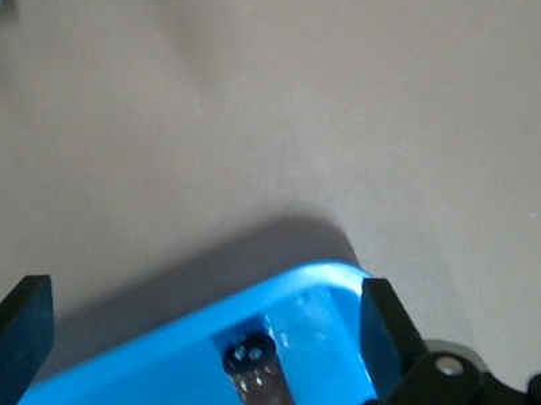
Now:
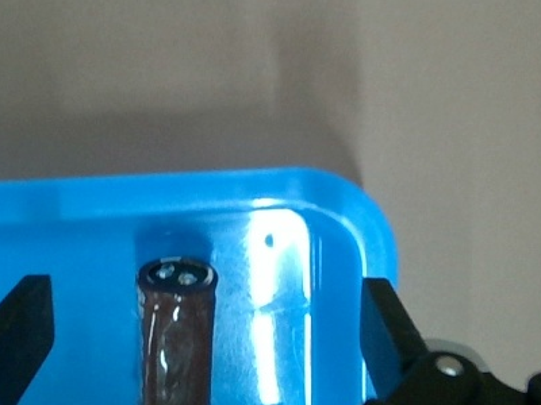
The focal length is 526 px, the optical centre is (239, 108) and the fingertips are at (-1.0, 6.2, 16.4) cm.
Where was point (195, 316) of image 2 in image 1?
[271, 377]
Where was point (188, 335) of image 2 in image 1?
[272, 390]
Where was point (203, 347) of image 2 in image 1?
[284, 393]
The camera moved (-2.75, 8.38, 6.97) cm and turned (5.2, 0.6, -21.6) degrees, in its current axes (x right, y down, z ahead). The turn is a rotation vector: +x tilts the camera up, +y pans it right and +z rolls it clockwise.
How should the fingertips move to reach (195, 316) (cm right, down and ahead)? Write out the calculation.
In image 1: (271, 377)
Lens distortion: small
Corrected for the turn = (271, 377) rotated by (-5.2, -0.6, 21.6) degrees = (151, 431)
Parallax in y = 431 − 316 = 115 px
Pixels from centre = 431 − 108 = 323 px
Depth = (focal length × move down − pixels from centre × move ahead) ÷ parallax = (526 × 8.38 − 323 × 6.97) ÷ 115 = (4407.88 − 2251.31) ÷ 115 = 2156.57 ÷ 115 = 18.8 cm
Right of the camera = (x − centre x) × depth ÷ focal length = (195 − 239) × 18.8 ÷ 526 = -1.6 cm
Down from the camera = (y − centre y) × depth ÷ focal length = (316 − 108) × 18.8 ÷ 526 = 7.4 cm
Offset = (right, down, depth) − fingertips = (-1.6, 7.4, 18.8) − (-1.0, 6.2, 16.4) = (-0.6, 1.2, 2.4) cm
Is that point where the fingertips would close? no
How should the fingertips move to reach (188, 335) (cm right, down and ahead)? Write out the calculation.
In image 1: (272, 390)
Lens distortion: small
Corrected for the turn = (272, 390) rotated by (-5.2, -0.6, 21.6) degrees = (147, 445)
Parallax in y = 445 − 335 = 110 px
Pixels from centre = 445 − 108 = 337 px
Depth = (focal length × move down − pixels from centre × move ahead) ÷ parallax = (526 × 8.38 − 337 × 6.97) ÷ 110 = (4407.88 − 2348.89) ÷ 110 = 2058.99 ÷ 110 = 18.7 cm
Right of the camera = (x − centre x) × depth ÷ focal length = (188 − 239) × 18.7 ÷ 526 = -1.8 cm
Down from the camera = (y − centre y) × depth ÷ focal length = (335 − 108) × 18.7 ÷ 526 = 8.1 cm
Offset = (right, down, depth) − fingertips = (-1.8, 8.1, 18.7) − (-1.0, 6.2, 16.4) = (-0.8, 1.9, 2.3) cm
Is that point where the fingertips would close? no
